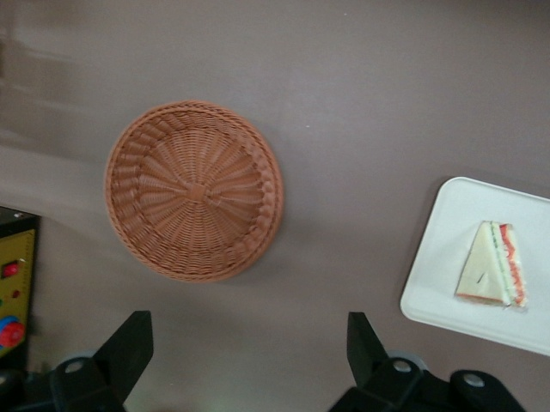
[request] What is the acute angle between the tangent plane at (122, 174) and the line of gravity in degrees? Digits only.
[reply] 32
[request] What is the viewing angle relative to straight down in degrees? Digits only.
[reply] 10
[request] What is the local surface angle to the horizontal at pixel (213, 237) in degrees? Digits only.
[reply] 1
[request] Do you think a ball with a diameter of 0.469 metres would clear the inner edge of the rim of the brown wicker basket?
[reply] no
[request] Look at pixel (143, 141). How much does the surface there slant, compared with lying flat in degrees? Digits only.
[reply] 59
